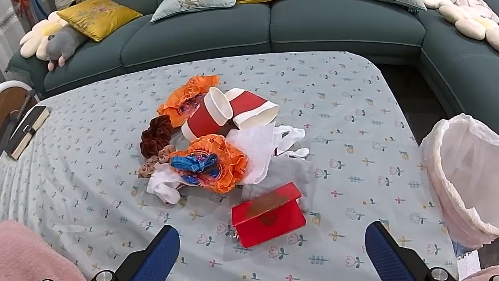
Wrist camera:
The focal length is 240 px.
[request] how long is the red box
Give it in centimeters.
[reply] 9.0 cm
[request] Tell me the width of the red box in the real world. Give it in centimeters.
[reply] 5.8 cm
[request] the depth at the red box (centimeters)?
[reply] 28.6 cm
